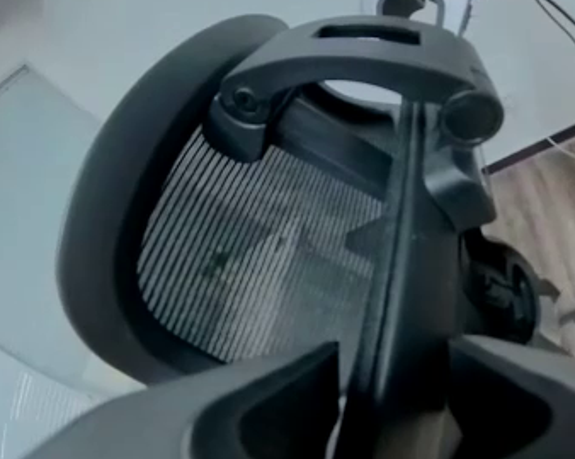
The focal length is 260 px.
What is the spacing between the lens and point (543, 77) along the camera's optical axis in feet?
1.828

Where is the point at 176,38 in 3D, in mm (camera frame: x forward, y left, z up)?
(1060, 575, 848)

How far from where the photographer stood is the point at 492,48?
0.594 meters

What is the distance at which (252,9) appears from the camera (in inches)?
33.66

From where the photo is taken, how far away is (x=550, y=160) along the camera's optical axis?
2.392 ft

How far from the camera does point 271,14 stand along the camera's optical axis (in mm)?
849

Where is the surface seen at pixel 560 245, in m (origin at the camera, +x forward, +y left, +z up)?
(0.596, -0.985, -0.078)

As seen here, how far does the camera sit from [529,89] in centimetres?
62.1

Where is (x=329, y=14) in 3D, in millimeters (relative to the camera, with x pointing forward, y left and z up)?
(773, -93, 785)

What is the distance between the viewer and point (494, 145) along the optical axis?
34.82 inches

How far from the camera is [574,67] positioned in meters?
0.457

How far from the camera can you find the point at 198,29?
0.996 meters
